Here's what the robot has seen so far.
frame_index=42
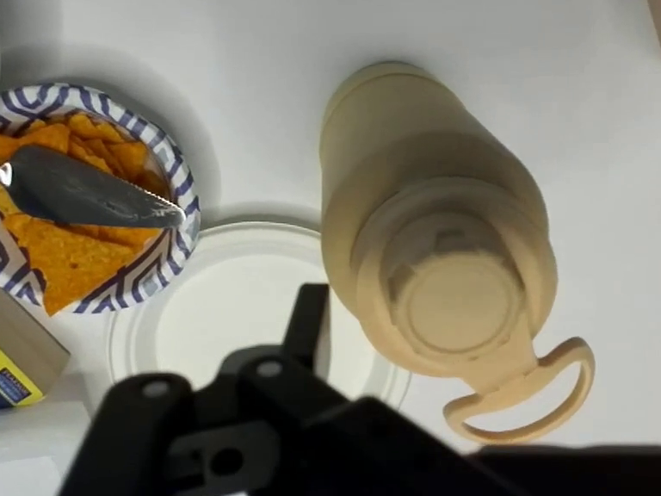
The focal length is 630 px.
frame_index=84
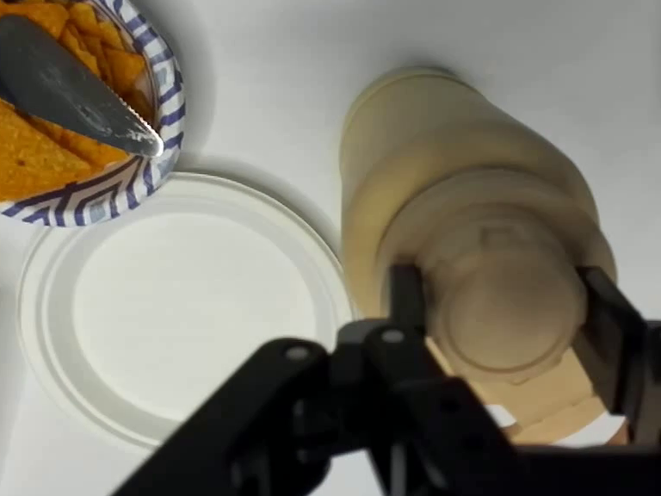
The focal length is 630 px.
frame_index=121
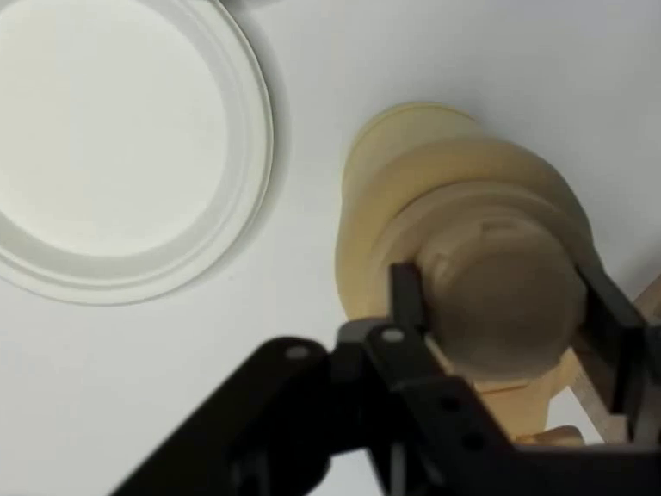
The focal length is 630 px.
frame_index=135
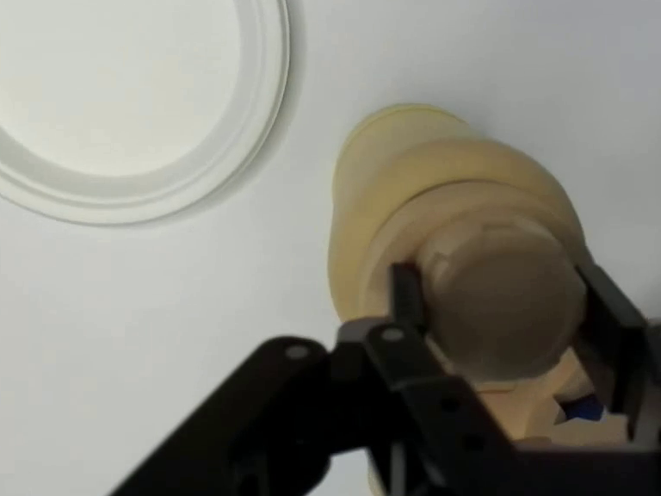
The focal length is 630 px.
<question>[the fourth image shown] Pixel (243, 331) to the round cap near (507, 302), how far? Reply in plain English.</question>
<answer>About 30.2 centimetres, straight-line.</answer>
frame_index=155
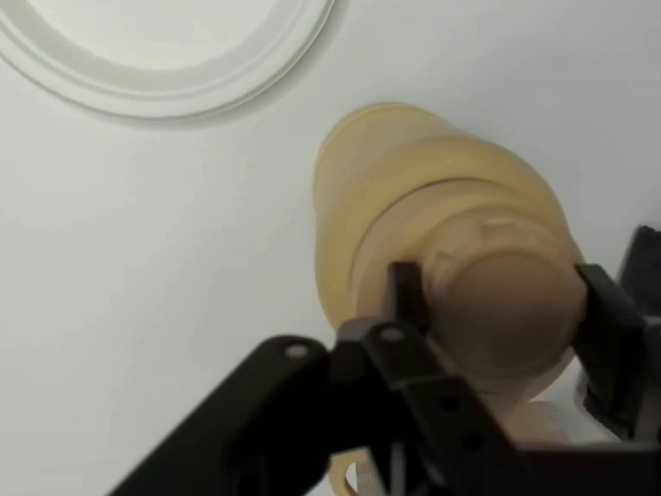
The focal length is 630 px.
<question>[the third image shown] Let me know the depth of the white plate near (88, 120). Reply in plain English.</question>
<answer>The depth is 39.9 centimetres.</answer>
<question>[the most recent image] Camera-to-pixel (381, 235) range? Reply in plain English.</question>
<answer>It's roughly 17.8 centimetres from the lens.</answer>
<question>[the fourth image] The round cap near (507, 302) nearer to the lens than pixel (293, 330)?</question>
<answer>yes</answer>
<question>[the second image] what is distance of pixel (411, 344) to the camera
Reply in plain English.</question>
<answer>12.2 centimetres, roughly.</answer>
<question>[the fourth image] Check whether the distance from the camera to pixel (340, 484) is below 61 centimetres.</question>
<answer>yes</answer>
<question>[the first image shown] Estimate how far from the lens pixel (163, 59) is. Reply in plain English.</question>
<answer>Somewhere near 40.0 centimetres.</answer>
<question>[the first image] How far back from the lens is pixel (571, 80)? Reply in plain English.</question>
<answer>Pixel (571, 80) sits about 40.5 centimetres away.</answer>
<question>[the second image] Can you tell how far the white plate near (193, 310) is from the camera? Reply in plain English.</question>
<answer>Close to 44.2 centimetres.</answer>
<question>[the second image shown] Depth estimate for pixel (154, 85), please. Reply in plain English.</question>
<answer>36.3 centimetres, roughly.</answer>
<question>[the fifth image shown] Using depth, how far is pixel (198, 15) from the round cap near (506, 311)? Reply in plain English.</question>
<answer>Roughly 29.1 centimetres.</answer>
